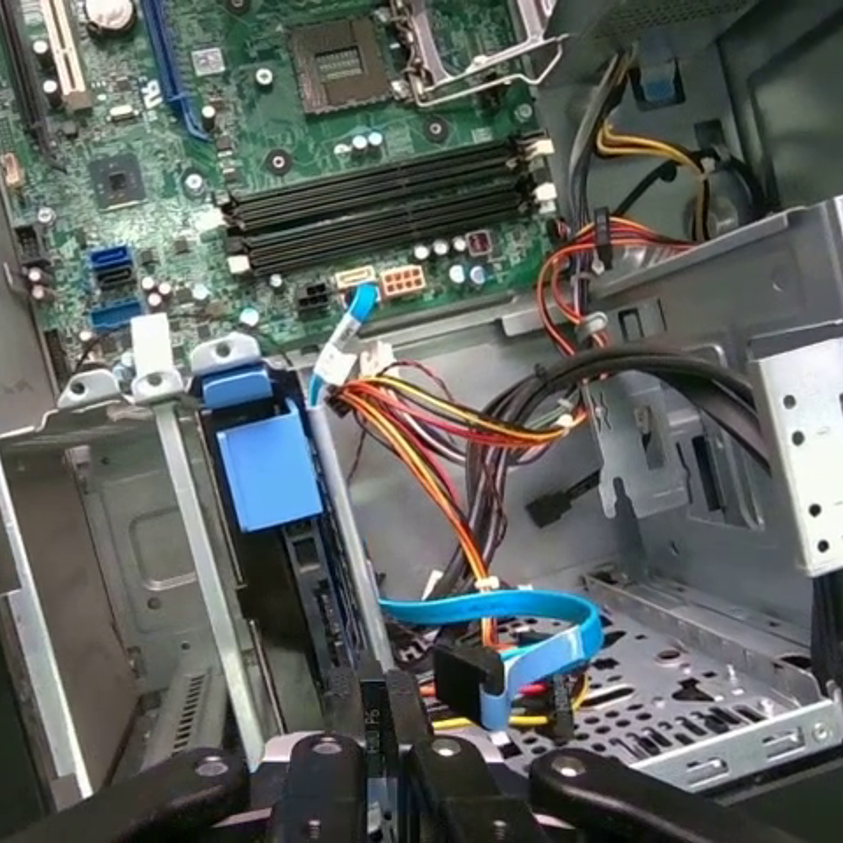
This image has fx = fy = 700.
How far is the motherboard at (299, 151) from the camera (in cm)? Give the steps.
True size: about 24.1 cm
Edges: (4, 190), (534, 121)
Apparent size = sqrt((534 - 4)^2 + (190 - 121)^2) = 534 px
Depth = focal length * true size / apparent size = 700 * 24.1 / 534 = 31.6 cm
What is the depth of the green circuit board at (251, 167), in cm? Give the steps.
True size: about 21.6 cm
Edges: (6, 193), (488, 143)
Apparent size = sqrt((488 - 6)^2 + (193 - 143)^2) = 485 px
Depth = focal length * true size / apparent size = 700 * 21.6 / 485 = 31.2 cm
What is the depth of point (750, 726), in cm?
17.6
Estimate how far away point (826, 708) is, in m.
0.178
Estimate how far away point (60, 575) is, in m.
0.254
